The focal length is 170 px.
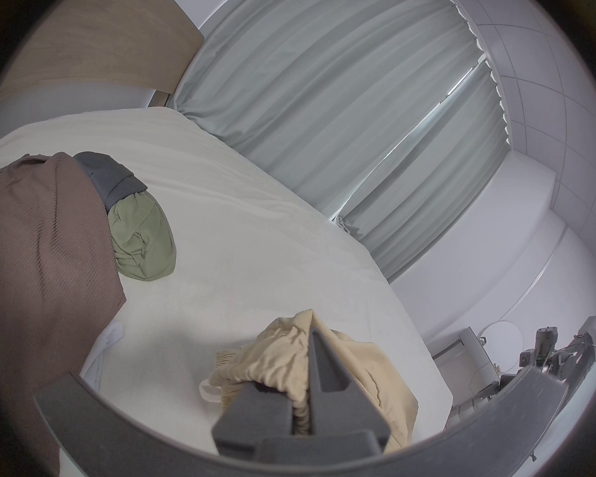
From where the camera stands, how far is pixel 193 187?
1.220 ft

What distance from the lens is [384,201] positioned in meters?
1.318

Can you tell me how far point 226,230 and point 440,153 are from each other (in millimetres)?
1737

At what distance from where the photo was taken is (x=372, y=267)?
46.22 inches

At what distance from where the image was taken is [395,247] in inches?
65.91

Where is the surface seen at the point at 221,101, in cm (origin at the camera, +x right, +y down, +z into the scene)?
(-45.0, -80.8, 76.1)

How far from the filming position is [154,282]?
0.173 m

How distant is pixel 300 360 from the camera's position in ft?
0.204

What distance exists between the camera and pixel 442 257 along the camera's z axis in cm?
160.5

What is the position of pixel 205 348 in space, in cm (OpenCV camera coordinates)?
(-11.3, 13.5, 16.5)

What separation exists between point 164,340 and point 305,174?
1176mm

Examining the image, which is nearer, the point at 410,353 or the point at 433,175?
the point at 410,353

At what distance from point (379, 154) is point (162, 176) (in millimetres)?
1309

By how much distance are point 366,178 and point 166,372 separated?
4.662 ft

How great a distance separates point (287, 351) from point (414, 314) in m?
2.247

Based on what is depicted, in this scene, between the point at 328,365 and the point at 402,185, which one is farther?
the point at 402,185

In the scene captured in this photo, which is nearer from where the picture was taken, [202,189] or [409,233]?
[202,189]

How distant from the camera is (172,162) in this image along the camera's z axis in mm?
375

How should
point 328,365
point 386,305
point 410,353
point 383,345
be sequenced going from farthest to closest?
point 386,305 > point 410,353 > point 383,345 > point 328,365

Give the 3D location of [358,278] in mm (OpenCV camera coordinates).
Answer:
(292, 189, 761)

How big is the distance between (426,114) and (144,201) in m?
1.700

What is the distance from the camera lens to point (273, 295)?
31.5cm

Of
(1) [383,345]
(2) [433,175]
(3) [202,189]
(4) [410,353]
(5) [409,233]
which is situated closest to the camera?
(3) [202,189]
